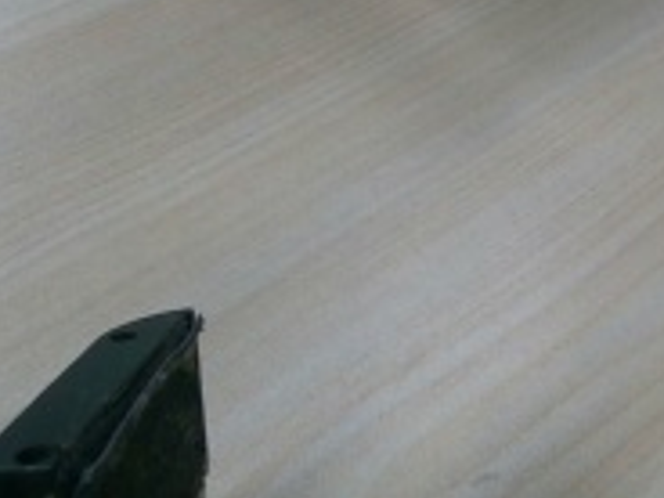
Measured from the camera, the spot at pixel 373,261 is 15cm away.
Going straight from the spot at pixel 326,380 to the spot at pixel 373,297 covers 2cm.
Between the spot at pixel 485,474 and the spot at pixel 525,286, the object deeper in the scene is the spot at pixel 525,286.
The spot at pixel 344,254 lies at roughly 15cm from the camera.
Looking through the camera, the spot at pixel 373,297 is about 14cm away.
A string stretched from the spot at pixel 525,286 to the spot at pixel 283,420 would measure 5cm.
The spot at pixel 283,420 appears at a camera distance of 13cm.
From where the picture was taken, the spot at pixel 326,380 is about 13cm away.
